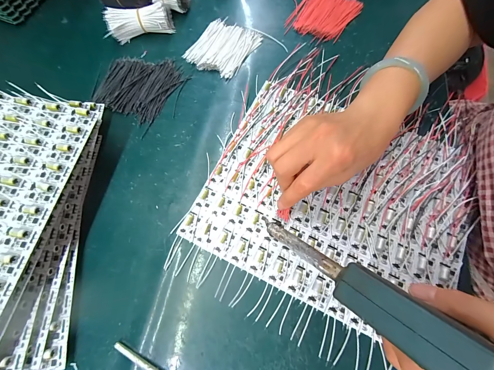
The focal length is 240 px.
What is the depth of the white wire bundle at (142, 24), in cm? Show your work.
Endpoints: (106, 28), (171, 13)
True size ~ 10.0 cm
Size in pixels = sqrt((171 - 106)**2 + (28 - 13)**2) = 67 px
Depth = focal length * true size / size in pixels = 240 * 10.0 / 67 = 35.8 cm
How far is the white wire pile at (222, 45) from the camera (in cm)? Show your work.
Endpoints: (237, 25), (199, 69)
True size ~ 8.8 cm
Size in pixels = sqrt((237 - 199)**2 + (69 - 25)**2) = 58 px
Depth = focal length * true size / size in pixels = 240 * 8.8 / 58 = 36.4 cm
